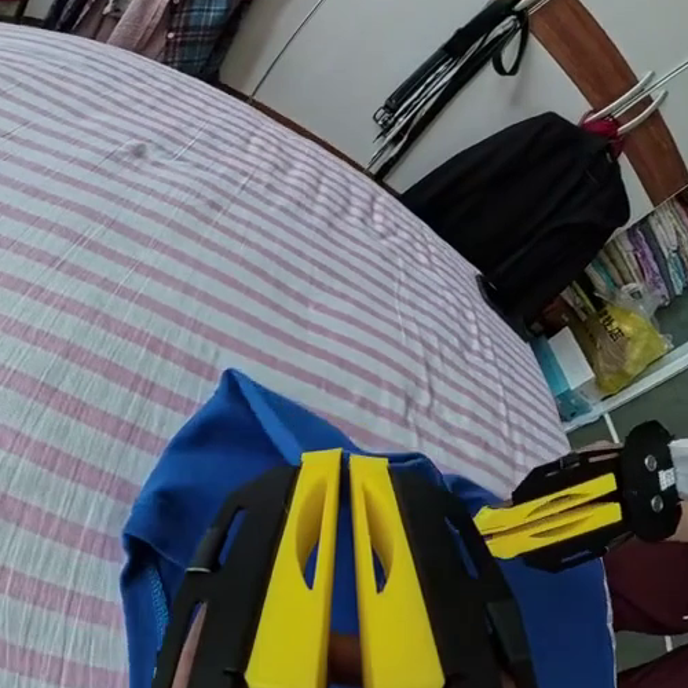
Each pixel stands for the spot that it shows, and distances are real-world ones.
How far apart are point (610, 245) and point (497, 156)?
907mm

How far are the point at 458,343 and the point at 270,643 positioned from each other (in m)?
0.574

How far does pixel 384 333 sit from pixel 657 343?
192.9 cm

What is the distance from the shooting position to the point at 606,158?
119.0 centimetres

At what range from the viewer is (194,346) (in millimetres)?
293

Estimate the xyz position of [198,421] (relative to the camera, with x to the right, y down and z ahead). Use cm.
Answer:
(-9.7, 4.8, 24.4)

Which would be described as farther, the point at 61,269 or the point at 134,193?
the point at 134,193

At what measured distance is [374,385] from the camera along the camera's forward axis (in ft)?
1.309

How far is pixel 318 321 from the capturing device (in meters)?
0.411

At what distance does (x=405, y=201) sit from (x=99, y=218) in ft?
3.897

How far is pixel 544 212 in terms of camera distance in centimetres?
132.6

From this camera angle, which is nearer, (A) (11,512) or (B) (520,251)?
(A) (11,512)

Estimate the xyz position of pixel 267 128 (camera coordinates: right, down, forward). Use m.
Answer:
(-0.129, -0.394, 0.655)

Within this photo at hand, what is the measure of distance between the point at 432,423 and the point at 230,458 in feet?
0.872

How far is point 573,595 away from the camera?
1.333 ft

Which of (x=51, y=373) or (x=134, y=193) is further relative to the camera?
(x=134, y=193)

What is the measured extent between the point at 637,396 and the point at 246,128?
2259 millimetres

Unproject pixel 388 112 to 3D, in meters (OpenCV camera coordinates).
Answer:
(0.153, -0.809, 1.250)

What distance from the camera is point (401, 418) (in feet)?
1.297

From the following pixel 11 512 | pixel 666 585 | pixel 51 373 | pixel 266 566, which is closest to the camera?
pixel 266 566

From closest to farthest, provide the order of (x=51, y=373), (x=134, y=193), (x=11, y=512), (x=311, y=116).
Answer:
(x=11, y=512)
(x=51, y=373)
(x=134, y=193)
(x=311, y=116)

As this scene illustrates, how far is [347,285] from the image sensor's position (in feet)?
1.609

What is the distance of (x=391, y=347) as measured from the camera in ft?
1.511
